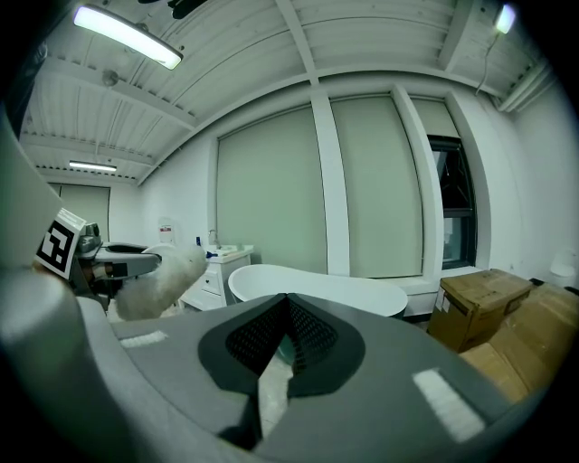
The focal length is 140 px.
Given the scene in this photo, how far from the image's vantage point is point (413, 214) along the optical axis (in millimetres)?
1036

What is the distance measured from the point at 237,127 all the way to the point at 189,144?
105.5 cm

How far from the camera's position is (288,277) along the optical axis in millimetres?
1246

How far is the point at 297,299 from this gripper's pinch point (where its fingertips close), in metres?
0.02

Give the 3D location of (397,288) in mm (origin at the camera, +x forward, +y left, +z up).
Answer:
(796, -787, -423)

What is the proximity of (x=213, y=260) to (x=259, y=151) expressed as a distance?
137.0cm

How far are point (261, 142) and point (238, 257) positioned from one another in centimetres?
140.7

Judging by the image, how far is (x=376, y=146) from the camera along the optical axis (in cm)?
111.6

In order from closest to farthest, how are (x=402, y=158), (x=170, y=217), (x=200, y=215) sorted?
(x=402, y=158) < (x=200, y=215) < (x=170, y=217)

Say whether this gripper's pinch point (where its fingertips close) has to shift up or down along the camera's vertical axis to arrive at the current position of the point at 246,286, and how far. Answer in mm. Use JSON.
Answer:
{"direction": "down", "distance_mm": 404}

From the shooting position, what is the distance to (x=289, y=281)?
1.23 metres

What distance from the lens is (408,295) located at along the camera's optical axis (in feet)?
3.05

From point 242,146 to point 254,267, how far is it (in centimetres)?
157.8

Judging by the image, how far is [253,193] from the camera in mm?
1599

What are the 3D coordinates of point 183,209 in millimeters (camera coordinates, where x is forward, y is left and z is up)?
(1930, 1758, 340)

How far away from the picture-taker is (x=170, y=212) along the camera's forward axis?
2111mm

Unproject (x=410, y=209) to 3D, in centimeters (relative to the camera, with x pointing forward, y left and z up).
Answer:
(104.7, -115.3, 19.5)

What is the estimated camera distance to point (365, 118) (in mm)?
1120

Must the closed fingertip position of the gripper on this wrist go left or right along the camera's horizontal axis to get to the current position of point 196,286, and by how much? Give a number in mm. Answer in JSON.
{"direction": "left", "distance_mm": 929}

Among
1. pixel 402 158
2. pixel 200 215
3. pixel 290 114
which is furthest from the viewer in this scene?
pixel 200 215

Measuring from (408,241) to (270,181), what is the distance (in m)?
1.58

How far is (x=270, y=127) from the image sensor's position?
1.50 meters

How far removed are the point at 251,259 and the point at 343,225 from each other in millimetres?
1125

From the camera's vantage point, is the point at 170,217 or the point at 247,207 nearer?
the point at 247,207

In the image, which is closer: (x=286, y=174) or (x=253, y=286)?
(x=253, y=286)

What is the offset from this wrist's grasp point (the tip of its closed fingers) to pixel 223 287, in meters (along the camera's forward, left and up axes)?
(0.937, 0.552, -0.433)
